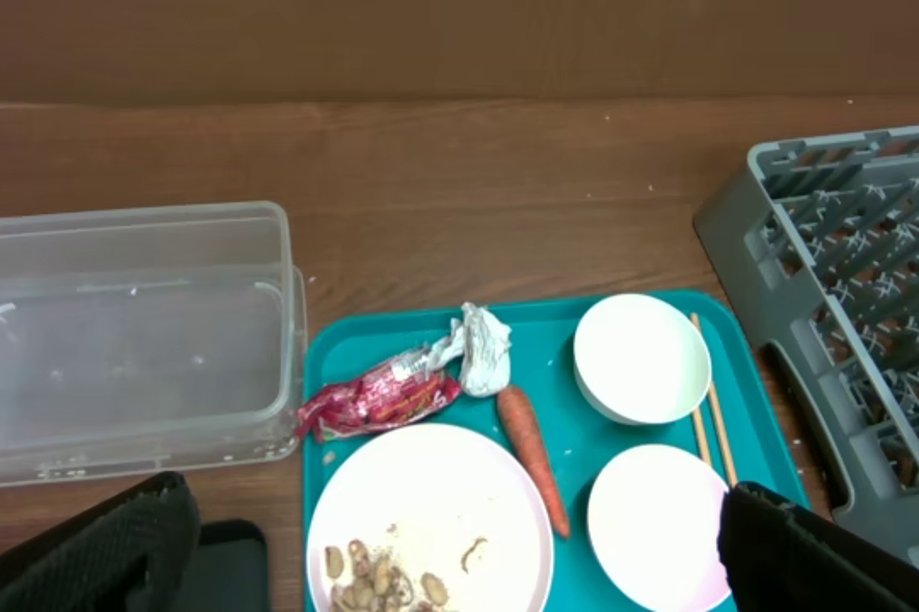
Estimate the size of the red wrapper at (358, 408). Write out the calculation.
Real size ≈ 12.9 cm
Edge pixels: (299, 435), (442, 372)
Apparent size = √((442 − 299)² + (435 − 372)²) = 156 px
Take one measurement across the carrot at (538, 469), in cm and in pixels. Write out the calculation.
Real size ≈ 12.6 cm
Edge pixels: (506, 389), (565, 537)
Apparent size = √((565 − 506)² + (537 − 389)²) = 159 px
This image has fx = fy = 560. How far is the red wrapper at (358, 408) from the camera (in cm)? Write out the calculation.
Depth = focal length × real size / apparent size = 560 × 12.9 / 156 = 46.3 cm
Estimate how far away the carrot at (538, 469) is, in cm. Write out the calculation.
Depth = focal length × real size / apparent size = 560 × 12.6 / 159 = 44.4 cm
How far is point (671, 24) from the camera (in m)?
0.607
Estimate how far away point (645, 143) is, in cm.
65.9
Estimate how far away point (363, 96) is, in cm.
65.5
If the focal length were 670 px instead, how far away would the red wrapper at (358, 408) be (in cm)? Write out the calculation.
Depth = focal length × real size / apparent size = 670 × 12.9 / 156 = 55.4 cm
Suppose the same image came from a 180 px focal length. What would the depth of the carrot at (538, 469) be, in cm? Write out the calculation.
Depth = focal length × real size / apparent size = 180 × 12.6 / 159 = 14.3 cm
